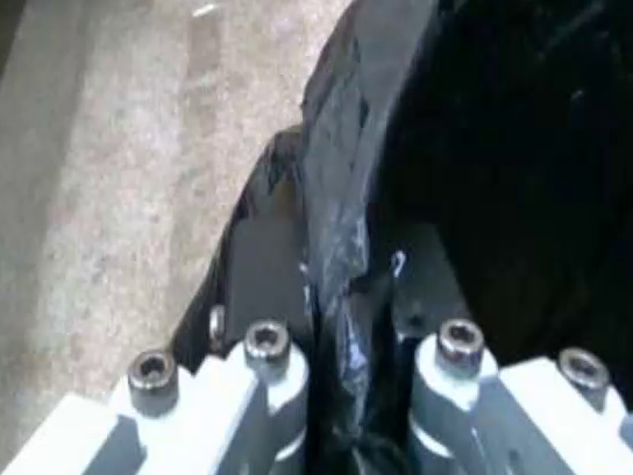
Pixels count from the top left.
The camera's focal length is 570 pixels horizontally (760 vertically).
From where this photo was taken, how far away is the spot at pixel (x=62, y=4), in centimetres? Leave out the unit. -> 88.9
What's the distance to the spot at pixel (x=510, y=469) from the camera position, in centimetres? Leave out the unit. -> 8.3
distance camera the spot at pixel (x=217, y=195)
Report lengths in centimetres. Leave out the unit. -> 62.0
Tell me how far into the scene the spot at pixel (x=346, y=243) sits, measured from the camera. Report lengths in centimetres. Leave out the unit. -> 10.0
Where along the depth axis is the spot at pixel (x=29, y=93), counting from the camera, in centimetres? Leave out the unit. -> 78.0
